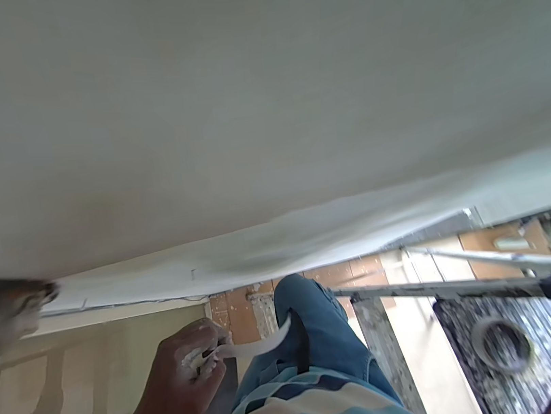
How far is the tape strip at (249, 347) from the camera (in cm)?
34.3
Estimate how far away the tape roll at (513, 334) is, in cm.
46.4
